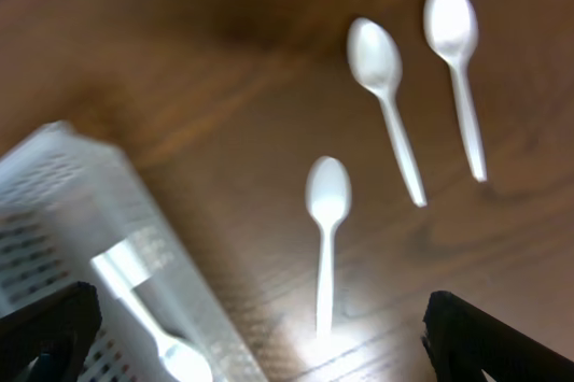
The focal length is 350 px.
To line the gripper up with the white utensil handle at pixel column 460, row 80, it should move 17.3 cm to the right and 3.0 cm up.
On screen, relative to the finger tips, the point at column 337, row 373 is lower.
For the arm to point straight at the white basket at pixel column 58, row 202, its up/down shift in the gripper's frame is 8.6 cm down.
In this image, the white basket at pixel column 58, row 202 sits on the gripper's left.
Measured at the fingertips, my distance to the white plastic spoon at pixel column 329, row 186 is 23.5 cm.
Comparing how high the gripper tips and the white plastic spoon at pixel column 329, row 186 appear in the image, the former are lower.
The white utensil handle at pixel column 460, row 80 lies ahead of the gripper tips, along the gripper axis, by 24.2 cm.
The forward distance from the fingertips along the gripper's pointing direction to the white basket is 23.2 cm.
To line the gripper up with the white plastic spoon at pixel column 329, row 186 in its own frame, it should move 6.2 cm to the right and 6.1 cm down.
